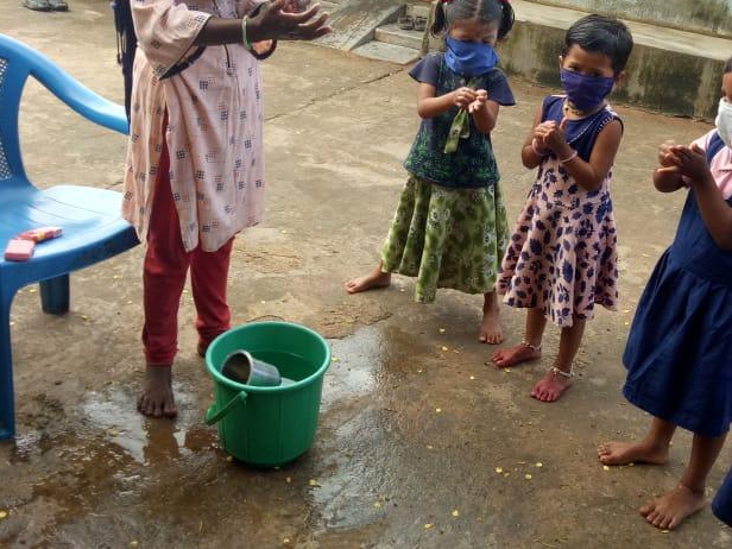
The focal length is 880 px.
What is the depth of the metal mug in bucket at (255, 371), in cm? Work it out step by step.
Edge pixels: (227, 357), (280, 385)
Real size ≈ 17.7 cm
Size in the image = sqrt((280 - 227)^2 + (385 - 357)^2) = 60 px
Distance = focal length * real size / size in the image = 880 * 17.7 / 60 = 259.6 cm
